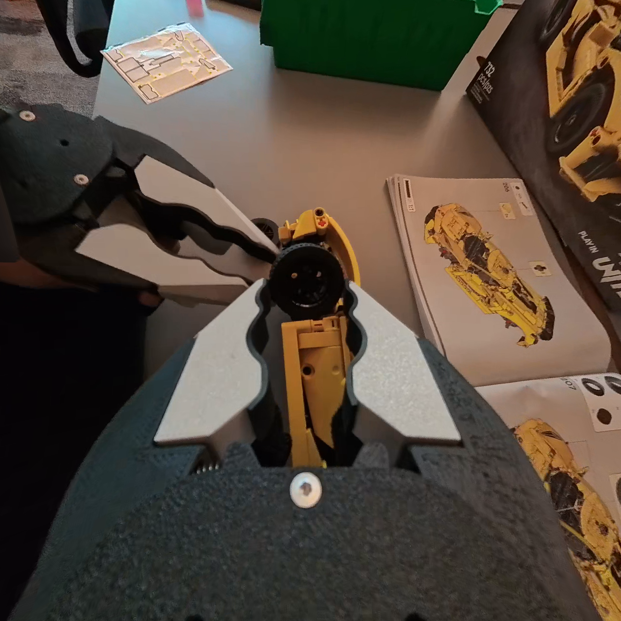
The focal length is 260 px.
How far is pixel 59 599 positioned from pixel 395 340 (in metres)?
0.09

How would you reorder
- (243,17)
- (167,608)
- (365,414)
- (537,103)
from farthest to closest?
(243,17) → (537,103) → (365,414) → (167,608)

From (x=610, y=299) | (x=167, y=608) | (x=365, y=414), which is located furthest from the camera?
(x=610, y=299)

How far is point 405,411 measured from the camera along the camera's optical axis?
0.224ft

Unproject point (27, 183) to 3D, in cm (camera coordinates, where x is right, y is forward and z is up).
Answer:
(-13.6, 12.5, 6.1)

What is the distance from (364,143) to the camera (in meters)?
0.36

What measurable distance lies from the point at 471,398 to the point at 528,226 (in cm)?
37.9

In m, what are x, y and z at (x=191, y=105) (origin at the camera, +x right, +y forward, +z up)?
(-0.158, 0.346, 0.272)

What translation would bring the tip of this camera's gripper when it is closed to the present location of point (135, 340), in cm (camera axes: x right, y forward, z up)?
(-15.7, 8.2, -4.2)

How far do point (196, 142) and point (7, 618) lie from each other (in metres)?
0.44

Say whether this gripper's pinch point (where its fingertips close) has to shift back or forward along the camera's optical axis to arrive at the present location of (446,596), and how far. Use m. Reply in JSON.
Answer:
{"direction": "back", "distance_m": 0.114}

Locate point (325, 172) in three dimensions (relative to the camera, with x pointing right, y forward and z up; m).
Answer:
(0.019, 0.336, 0.177)

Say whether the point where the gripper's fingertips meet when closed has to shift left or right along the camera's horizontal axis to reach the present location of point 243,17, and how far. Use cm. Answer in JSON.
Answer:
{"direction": "left", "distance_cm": 10.6}

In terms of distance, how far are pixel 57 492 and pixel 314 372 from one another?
20.9 cm

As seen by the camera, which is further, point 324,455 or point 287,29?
point 287,29

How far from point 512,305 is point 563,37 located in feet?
1.01

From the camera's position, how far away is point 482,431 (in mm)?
63

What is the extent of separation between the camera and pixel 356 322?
101mm

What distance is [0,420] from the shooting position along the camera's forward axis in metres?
0.19

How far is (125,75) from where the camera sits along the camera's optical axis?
1.142 feet

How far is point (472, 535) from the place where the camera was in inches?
1.73

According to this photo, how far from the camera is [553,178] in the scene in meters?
0.33

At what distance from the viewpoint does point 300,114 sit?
364mm

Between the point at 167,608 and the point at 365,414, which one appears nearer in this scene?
the point at 167,608

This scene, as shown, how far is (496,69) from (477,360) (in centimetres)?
41.1

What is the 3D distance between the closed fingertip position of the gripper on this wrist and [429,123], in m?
0.39

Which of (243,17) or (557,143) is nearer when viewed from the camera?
(557,143)
